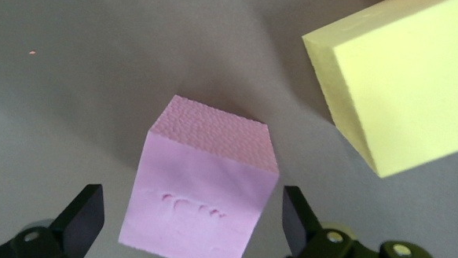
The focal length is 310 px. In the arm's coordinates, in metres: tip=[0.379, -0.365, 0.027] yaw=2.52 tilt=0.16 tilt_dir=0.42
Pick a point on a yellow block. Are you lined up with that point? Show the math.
Yellow block: pixel (386, 60)
Going straight down, the gripper lands at: (193, 202)
Offset right in the picture ≈ 0.081 m
Offset up in the picture ≈ 0.080 m
Picture right, in the arm's axes = (cos(yaw), sin(yaw)) = (cos(2.52), sin(2.52)) = (-0.813, 0.582)
Picture up, in the arm's axes = (-sin(yaw), cos(yaw)) = (-0.582, -0.813)
Move = offset right × picture right + offset up × picture up = 0.081 × (-0.813, 0.582) + 0.080 × (-0.582, -0.813) = (-0.112, -0.018) m
New position = tip + move = (0.379, -0.365) + (-0.112, -0.018) = (0.267, -0.383) m
Distance to move = √((-0.112)² + (-0.018)²) = 0.113 m
Lined up (within 0.02 m)? 0.113 ≥ 0.02, so no
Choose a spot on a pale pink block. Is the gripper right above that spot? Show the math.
Pale pink block: pixel (205, 182)
Going straight down, the gripper lands at: (193, 202)
Offset right in the picture ≈ 0.010 m
Offset up in the picture ≈ 0.026 m
Picture right, in the arm's axes = (cos(yaw), sin(yaw)) = (cos(2.52), sin(2.52)) = (-0.813, 0.582)
Picture up, in the arm's axes = (-sin(yaw), cos(yaw)) = (-0.582, -0.813)
Move = offset right × picture right + offset up × picture up = 0.010 × (-0.813, 0.582) + 0.026 × (-0.582, -0.813) = (-0.023, -0.015) m
New position = tip + move = (0.379, -0.365) + (-0.023, -0.015) = (0.356, -0.380) m
Distance to move = √((-0.023)² + (-0.015)²) = 0.027 m
Lined up (within 0.02 m)? 0.027 ≥ 0.02, so no
